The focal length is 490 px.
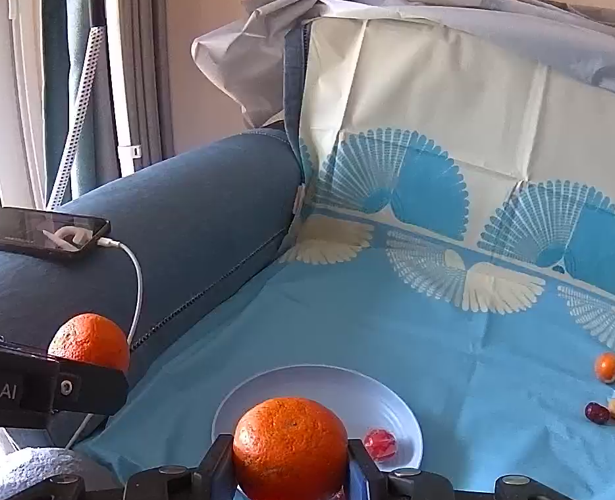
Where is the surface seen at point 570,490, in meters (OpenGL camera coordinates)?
(0.264, -0.224, -0.393)

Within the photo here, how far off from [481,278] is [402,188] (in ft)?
0.642

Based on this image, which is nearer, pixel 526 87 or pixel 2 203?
pixel 526 87

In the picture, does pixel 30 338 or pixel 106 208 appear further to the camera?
pixel 106 208

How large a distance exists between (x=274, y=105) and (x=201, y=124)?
34.4 cm

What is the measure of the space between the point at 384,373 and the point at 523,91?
49.6 cm

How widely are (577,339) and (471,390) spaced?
219 mm

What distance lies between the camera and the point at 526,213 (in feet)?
2.434

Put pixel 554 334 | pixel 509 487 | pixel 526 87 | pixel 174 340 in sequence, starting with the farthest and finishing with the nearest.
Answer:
pixel 526 87 → pixel 554 334 → pixel 174 340 → pixel 509 487

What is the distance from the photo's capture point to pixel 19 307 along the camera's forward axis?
0.389m

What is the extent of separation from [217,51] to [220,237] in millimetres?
402

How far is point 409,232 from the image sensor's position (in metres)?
0.820

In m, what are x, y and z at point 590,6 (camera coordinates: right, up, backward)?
(0.507, 0.467, -0.714)

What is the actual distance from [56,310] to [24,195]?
917 millimetres

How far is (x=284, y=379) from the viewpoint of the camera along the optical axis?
1.664 feet

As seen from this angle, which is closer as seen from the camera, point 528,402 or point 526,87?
point 528,402

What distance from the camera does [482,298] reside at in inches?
27.83

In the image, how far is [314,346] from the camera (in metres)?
0.589

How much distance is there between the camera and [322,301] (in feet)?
2.239

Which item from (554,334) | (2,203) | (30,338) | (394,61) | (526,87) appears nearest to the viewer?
(30,338)

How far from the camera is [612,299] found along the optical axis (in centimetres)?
70.4

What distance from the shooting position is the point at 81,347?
0.582 feet

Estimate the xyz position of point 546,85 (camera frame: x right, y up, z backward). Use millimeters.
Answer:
(374, 273, -687)
